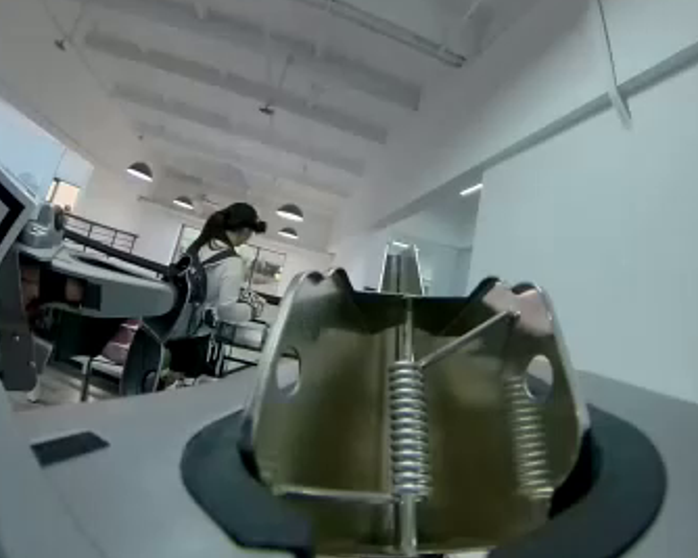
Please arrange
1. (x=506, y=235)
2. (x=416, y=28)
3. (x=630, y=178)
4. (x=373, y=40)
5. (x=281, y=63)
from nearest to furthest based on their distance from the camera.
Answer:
(x=630, y=178), (x=506, y=235), (x=416, y=28), (x=373, y=40), (x=281, y=63)

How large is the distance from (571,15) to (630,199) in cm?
113.2

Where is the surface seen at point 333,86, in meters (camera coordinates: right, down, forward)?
(-0.283, -2.326, 3.452)

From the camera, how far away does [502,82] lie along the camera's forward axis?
1.608m

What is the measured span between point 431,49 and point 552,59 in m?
1.396

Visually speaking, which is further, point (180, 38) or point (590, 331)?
point (180, 38)

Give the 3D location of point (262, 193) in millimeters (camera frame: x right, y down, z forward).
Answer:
(-1711, -1588, 5999)

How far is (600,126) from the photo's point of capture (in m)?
0.909

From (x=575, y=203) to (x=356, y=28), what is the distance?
2.729 m

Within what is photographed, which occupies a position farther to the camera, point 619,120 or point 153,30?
point 153,30

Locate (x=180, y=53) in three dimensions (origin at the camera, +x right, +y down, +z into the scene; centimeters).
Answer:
(-265.1, -307.1, 375.9)

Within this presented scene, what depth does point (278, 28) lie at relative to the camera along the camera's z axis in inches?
110.52

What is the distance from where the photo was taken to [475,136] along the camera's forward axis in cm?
186.9

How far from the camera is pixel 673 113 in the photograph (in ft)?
1.916

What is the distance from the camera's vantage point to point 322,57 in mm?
3092

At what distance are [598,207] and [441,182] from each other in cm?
149.5

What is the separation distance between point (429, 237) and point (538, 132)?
4.376 metres

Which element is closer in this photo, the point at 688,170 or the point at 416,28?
the point at 688,170

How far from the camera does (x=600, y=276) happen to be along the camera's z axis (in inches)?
35.41

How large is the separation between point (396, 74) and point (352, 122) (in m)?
1.427

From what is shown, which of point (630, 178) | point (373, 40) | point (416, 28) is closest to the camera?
point (630, 178)

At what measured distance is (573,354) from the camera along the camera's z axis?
0.980 meters

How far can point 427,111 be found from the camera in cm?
302.8
